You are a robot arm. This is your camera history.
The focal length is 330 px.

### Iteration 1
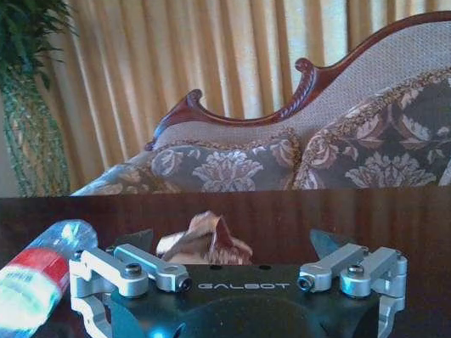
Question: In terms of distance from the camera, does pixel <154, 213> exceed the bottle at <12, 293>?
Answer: yes

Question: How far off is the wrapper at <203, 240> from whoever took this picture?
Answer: 1.0 ft


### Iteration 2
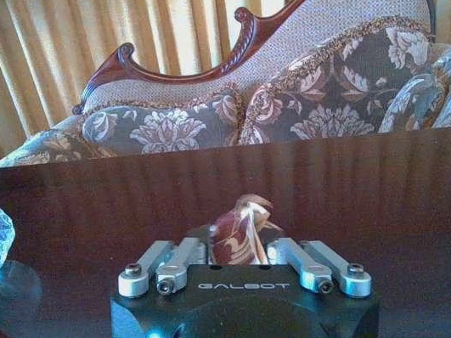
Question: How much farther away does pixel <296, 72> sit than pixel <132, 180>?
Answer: 2.9 ft

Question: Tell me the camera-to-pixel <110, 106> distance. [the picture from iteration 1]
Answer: 8.2 ft

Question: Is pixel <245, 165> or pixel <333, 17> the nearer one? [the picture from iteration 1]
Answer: pixel <245, 165>

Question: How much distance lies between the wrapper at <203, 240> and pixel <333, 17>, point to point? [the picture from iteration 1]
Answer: 6.5 ft

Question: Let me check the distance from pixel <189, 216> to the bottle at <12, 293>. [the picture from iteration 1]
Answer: 0.8 ft

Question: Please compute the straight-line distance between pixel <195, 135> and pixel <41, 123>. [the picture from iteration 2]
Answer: 5.0 ft

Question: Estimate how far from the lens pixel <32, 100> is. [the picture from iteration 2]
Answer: 7.3 ft

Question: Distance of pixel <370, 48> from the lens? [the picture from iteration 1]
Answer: 4.8 ft

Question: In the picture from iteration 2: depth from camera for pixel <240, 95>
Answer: 4.7 ft

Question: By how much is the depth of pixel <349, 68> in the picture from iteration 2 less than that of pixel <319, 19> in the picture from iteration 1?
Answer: 2.3 ft

